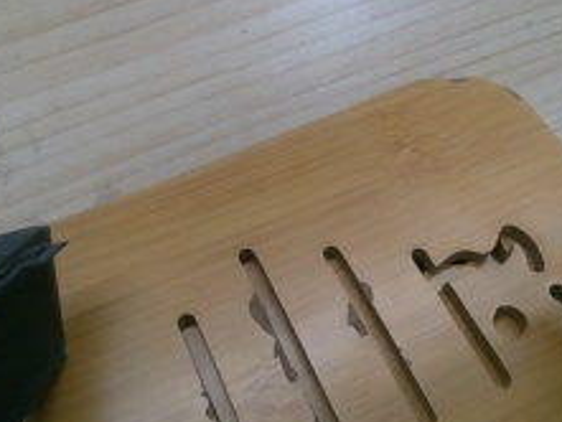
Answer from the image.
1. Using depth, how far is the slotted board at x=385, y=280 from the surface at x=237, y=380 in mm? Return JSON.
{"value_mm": 33}
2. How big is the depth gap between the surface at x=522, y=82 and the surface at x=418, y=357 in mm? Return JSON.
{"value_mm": 44}
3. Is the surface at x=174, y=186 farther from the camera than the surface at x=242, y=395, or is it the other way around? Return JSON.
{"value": "surface at x=174, y=186"}
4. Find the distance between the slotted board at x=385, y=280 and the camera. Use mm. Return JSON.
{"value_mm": 106}
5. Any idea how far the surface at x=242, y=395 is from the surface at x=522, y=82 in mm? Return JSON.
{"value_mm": 106}
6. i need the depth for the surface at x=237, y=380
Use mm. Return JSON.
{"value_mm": 96}
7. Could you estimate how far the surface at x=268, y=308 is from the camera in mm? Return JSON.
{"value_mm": 103}
